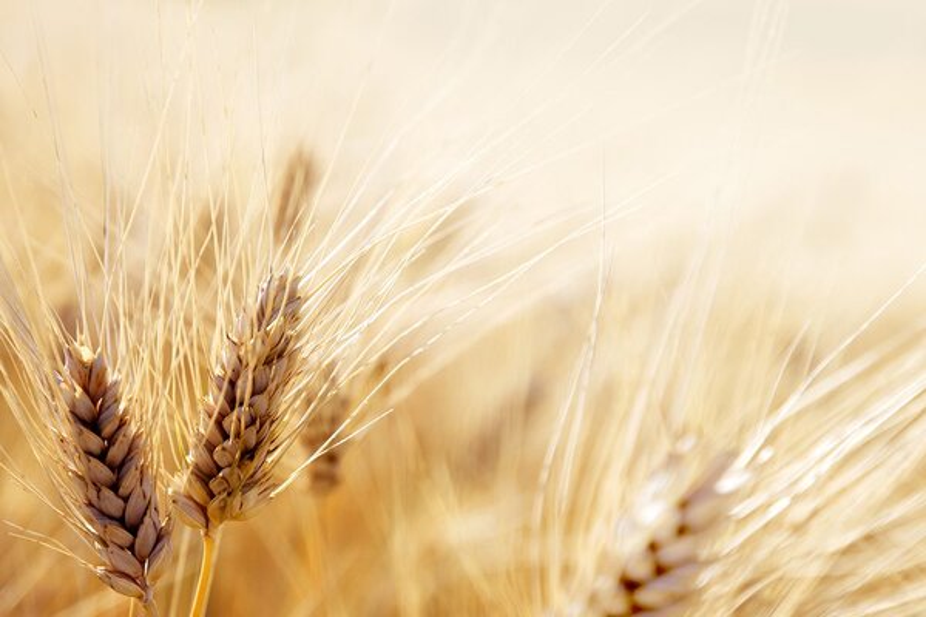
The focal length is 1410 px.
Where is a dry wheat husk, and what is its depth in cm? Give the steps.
Position in the image: (113, 477)
Endpoints: (79, 344), (147, 603)
Apparent span = sqrt((147 - 79)**2 + (603 - 344)**2) = 268 px
Real span ~ 6.2 cm
Distance from the camera = focal length * real span / apparent span = 1410 * 6.2 / 268 = 32.6 cm
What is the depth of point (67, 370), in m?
0.33
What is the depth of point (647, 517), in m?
0.36
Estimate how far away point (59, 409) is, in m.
0.33
